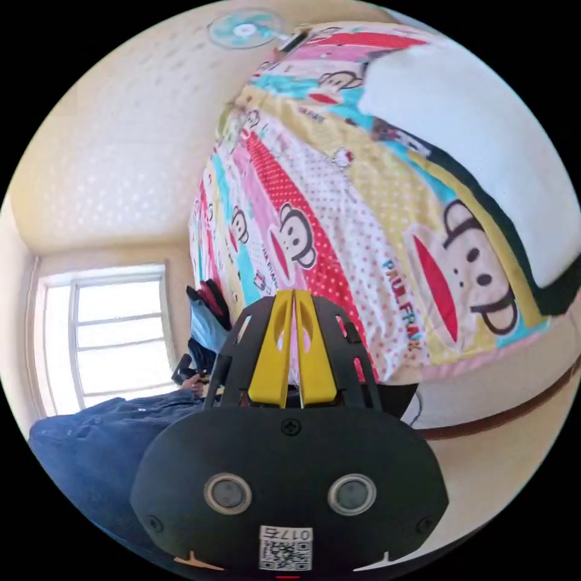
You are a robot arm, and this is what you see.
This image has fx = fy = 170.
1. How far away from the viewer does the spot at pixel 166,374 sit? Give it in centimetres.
131.1 cm
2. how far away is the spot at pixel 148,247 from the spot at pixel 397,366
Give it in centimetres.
221.3 cm
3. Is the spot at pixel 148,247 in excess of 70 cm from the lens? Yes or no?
yes
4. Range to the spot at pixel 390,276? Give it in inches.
8.9 in
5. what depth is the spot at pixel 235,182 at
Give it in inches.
24.4 in
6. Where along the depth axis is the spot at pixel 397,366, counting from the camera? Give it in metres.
0.214 m
